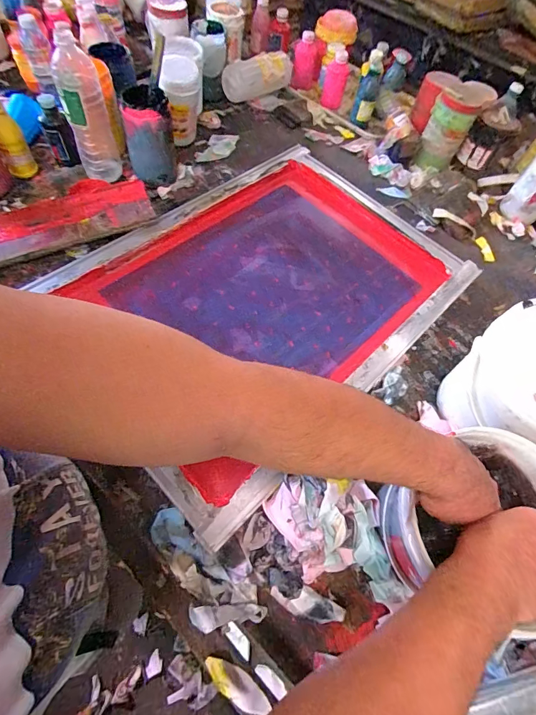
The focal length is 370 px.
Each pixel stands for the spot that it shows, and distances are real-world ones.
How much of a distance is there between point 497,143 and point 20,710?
50.15 inches

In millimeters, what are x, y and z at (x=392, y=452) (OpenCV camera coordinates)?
(104, 79, 309)

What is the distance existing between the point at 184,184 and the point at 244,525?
29.79 inches

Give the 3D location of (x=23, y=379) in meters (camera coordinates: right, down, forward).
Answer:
(-0.125, 0.011, 0.190)

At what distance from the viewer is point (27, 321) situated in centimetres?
19.7

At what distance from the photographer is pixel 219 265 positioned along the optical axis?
74.9cm

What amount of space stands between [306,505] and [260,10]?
1.515 m

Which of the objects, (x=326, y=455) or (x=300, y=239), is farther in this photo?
(x=300, y=239)

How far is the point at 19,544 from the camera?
1.011 ft

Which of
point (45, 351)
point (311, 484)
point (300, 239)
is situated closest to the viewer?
point (45, 351)

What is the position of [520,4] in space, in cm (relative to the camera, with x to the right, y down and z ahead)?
(87.3, -122.3, 128.7)

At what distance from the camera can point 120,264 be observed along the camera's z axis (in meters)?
0.735

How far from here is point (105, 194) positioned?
0.775 metres

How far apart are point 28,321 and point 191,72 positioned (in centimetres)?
89.4

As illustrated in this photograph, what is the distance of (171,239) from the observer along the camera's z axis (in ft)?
2.536

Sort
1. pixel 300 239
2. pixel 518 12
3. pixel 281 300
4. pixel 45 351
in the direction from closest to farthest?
pixel 45 351 < pixel 281 300 < pixel 300 239 < pixel 518 12

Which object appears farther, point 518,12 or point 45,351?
point 518,12

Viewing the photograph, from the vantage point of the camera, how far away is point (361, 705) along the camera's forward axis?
25.7cm

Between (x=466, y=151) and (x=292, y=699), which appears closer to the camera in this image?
(x=292, y=699)

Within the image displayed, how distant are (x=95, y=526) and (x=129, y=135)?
78.1 centimetres

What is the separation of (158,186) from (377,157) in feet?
1.863

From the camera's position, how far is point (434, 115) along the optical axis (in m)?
0.922

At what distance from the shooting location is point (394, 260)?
2.739 ft
